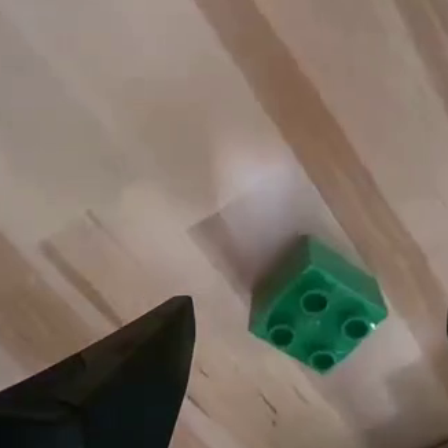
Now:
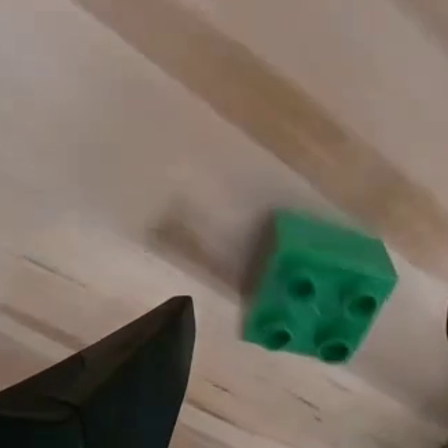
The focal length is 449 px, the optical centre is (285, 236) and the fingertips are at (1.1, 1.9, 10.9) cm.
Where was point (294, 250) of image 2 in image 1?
[315, 270]
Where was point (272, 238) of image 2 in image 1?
[302, 256]
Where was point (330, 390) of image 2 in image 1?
[292, 399]
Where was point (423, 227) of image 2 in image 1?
[412, 281]
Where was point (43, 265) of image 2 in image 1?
[97, 221]
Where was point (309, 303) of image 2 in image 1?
[315, 316]
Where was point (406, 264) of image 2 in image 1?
[390, 306]
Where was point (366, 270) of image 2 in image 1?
[365, 300]
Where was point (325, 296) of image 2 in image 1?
[328, 313]
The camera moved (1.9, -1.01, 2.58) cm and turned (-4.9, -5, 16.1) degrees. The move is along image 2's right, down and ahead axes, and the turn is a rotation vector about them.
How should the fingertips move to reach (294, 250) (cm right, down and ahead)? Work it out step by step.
Match in image 1: (315, 270)
Lens distortion: small
With the camera's turn undone = (315, 270) rotated by (4.9, 5, -16.1) degrees = (357, 217)
Disparity in x = 357 - 294 = 63 px
Pixels from centre = 357 - 285 = 72 px
Depth = (focal length * move right - pixels from centre * move ahead) / disparity = (449 * 1.9 - 72 * 2.58) / 63 = (853.1 - 185.76) / 63 = 667.34 / 63 = 10.6 cm
Right of the camera = (x - centre x) * depth / focal length = (294 - 285) * 10.6 / 449 = 0.2 cm
Down from the camera = (y - centre y) * depth / focal length = (250 - 236) * 10.6 / 449 = 0.3 cm
From the fingertips = (right, down, depth) - fingertips = (0.2, 0.3, 10.6) - (1.1, 1.9, 10.9) = (-0.9, -1.6, -0.3) cm
Between the fingers? maybe
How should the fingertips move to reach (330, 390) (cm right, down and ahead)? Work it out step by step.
Match in image 1: (292, 399)
Lens distortion: small
With the camera's turn undone = (292, 399) rotated by (4.9, 5, -16.1) degrees = (369, 345)
Disparity in y = 345 - 390 = -45 px
Pixels from centre = 345 - 236 = 109 px
Depth = (focal length * move down - pixels from centre * move ahead) / disparity = (449 * (-1.01) - 109 * 2.58) / (-45) = (-453.49 - 281.22) / (-45) = -734.71 / (-45) = 16.3 cm
Right of the camera = (x - centre x) * depth / focal length = (330 - 285) * 16.3 / 449 = 1.6 cm
Down from the camera = (y - centre y) * depth / focal length = (390 - 236) * 16.3 / 449 = 5.6 cm
From the fingertips = (right, down, depth) - fingertips = (1.6, 5.6, 16.3) - (1.1, 1.9, 10.9) = (0.5, 3.7, 5.4) cm
Between the fingers? no
